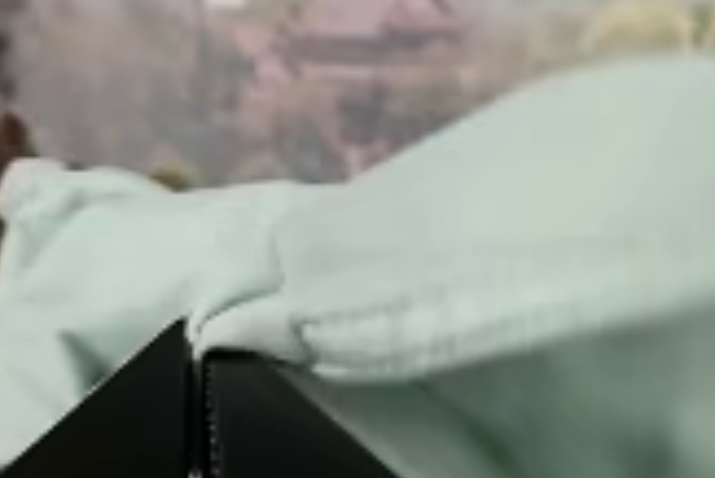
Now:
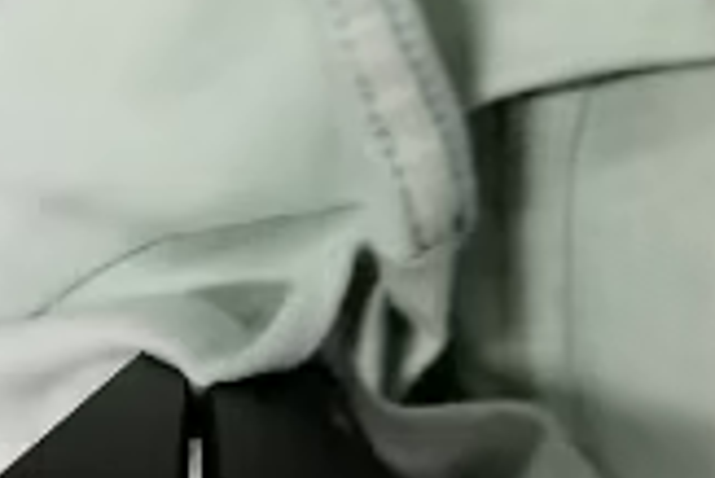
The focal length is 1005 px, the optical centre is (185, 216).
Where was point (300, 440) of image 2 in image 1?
on the gripper
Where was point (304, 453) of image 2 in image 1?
on the gripper
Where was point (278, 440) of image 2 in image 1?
on the gripper
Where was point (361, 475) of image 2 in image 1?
on the gripper
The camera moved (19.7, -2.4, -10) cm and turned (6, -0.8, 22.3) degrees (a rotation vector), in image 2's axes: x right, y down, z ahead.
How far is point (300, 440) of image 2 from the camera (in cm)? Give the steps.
Same point in image 1: it moves with the camera, so can't triangulate
Estimated depth ≈ 14.6 cm
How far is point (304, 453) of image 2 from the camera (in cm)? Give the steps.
Same point in image 1: it moves with the camera, so can't triangulate
Estimated depth ≈ 14.1 cm
